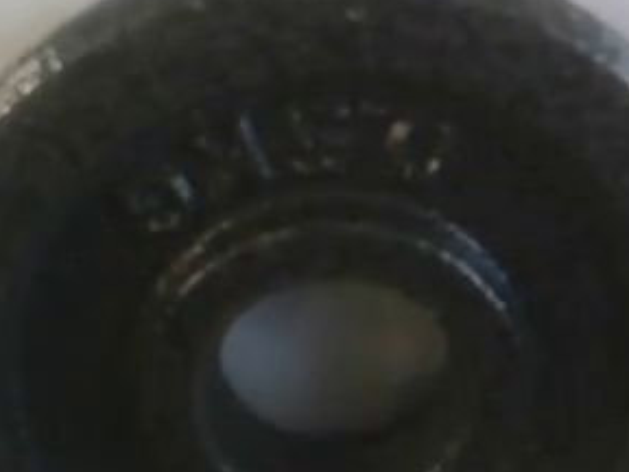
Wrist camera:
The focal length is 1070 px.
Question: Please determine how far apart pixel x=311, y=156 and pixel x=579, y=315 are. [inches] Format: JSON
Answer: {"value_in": 1.2}

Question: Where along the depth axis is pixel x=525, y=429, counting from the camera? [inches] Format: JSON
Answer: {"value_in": 4.3}

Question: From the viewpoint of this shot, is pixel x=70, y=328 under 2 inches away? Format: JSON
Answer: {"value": false}

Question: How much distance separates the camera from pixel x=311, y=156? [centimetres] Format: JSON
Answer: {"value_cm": 10.2}

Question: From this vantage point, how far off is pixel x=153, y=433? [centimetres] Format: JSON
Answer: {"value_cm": 11.1}

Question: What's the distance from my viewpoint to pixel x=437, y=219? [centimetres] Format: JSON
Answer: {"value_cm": 10.5}

